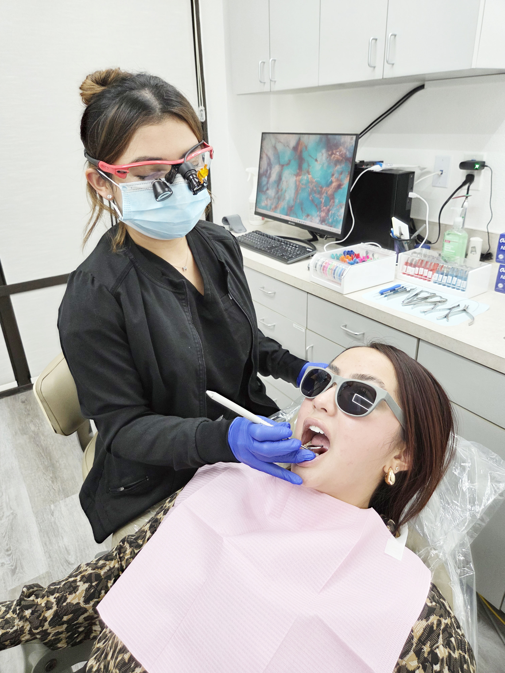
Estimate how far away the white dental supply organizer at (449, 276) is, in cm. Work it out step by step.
Opposite edges: (397, 262), (489, 283)
Actual span: about 29.9 cm
Span in the image = sqrt((489 - 397)^2 + (283 - 262)^2) = 94 px
Focal length: about 450 px
Distance from the camera = focal length * actual span / span in the image = 450 * 29.9 / 94 = 143.1 cm
